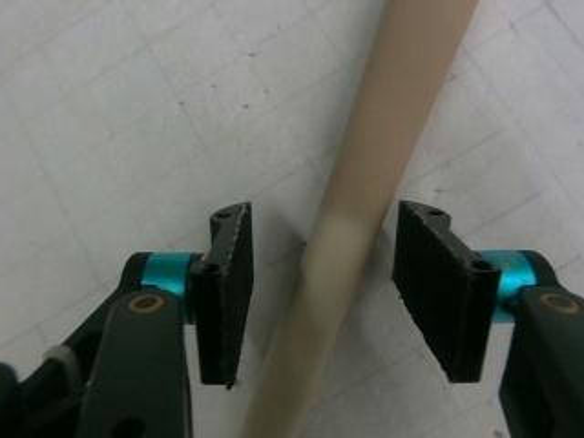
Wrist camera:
(1) Depth check: is point column 334, row 174 in front of point column 126, row 329 from the camera's point of view? Return a boolean.
Solution: False
(2) Guess how far point column 331, row 28 is from the lens. Give it in centimeters. A rough figure will do. Number only.
Solution: 11
(3) camera to point column 154, row 287 distance pls
Give it in centimeters. A rough figure will do. Number only.
Solution: 7
(4) Estimate how far from the lens point column 440, row 396 is. Give it in centimeters. A rough figure will do. Number only.
Solution: 10
(5) I'd like the distance from the camera to point column 55, row 203. Give it in centimeters. A rough figure will do. Number only.
Solution: 12
(6) Where along the depth axis is point column 351, row 278, counting from the camera, in centimeters? A rough figure will do. Number only.
Solution: 10
